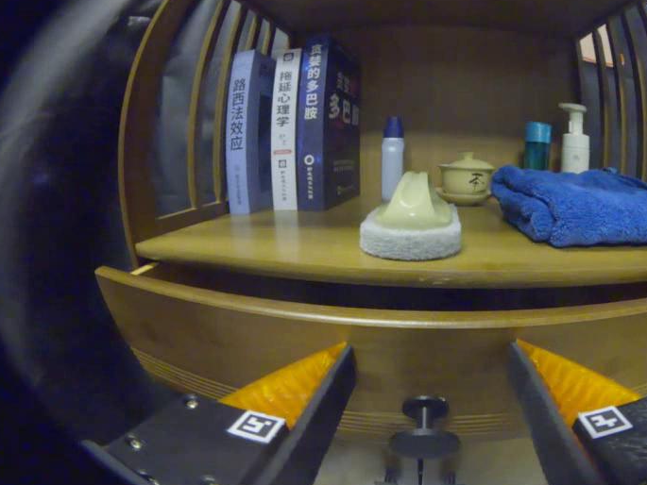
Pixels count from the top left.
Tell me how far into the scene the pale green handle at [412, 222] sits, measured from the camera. approx. 20.0 centimetres
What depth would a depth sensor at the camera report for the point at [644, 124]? approx. 17.9 centimetres
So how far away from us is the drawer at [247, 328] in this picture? approx. 16.4 centimetres
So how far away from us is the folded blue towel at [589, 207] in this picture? approx. 16.4 centimetres
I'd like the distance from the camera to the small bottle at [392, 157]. approx. 39.8 centimetres
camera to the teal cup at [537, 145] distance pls approx. 33.3 centimetres
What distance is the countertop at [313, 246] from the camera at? approx. 24.7 centimetres
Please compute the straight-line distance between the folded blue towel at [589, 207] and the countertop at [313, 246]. approx. 22.0 centimetres
